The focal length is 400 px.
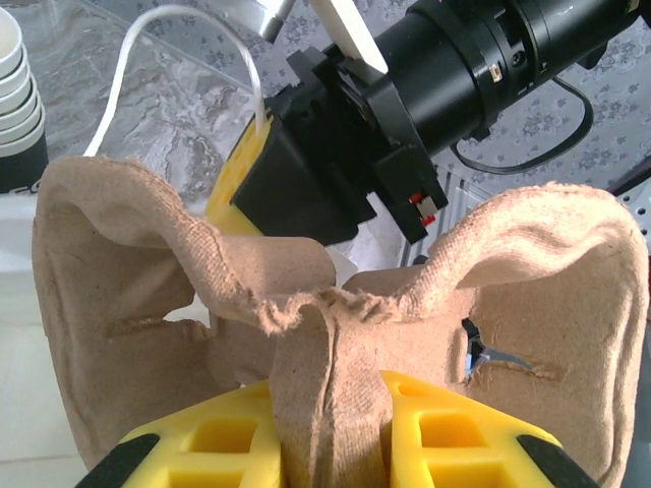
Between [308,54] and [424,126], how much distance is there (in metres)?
0.067

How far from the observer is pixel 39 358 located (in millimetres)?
382

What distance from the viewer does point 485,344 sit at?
133 mm

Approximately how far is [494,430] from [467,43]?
5.45 inches

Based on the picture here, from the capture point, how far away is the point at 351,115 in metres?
0.156

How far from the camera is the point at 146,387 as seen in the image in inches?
4.34

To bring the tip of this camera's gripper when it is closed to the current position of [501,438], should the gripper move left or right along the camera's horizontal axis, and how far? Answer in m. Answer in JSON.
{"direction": "right", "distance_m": 0.025}

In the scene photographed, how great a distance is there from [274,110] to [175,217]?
114 millimetres

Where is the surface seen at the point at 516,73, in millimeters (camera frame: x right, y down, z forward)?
(74, -68, 158)

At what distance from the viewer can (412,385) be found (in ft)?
0.264

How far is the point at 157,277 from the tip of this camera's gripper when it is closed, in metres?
0.055

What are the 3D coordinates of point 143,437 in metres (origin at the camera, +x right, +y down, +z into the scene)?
(-0.029, 0.030, 0.062)

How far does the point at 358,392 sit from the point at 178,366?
73 mm

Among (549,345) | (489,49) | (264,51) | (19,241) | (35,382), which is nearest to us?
(549,345)

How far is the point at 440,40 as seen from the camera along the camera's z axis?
151 mm

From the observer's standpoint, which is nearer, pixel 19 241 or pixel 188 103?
pixel 19 241

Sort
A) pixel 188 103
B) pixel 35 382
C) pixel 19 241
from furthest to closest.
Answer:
1. pixel 188 103
2. pixel 19 241
3. pixel 35 382

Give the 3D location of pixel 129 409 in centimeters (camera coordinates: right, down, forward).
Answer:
(-5.5, 4.5, 10.8)

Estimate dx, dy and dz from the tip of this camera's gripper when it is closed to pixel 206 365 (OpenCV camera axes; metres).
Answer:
(-0.038, 0.001, 0.026)

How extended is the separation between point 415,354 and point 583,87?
0.622 metres

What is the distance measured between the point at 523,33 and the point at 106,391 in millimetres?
184

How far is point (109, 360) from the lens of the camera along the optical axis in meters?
0.105

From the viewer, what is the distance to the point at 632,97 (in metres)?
0.560

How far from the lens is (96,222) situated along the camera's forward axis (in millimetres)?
82

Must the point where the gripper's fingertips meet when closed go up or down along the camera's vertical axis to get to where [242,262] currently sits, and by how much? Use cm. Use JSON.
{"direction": "up", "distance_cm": 3.2}

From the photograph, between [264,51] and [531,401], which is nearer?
[531,401]

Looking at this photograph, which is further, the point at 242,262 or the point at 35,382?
the point at 35,382
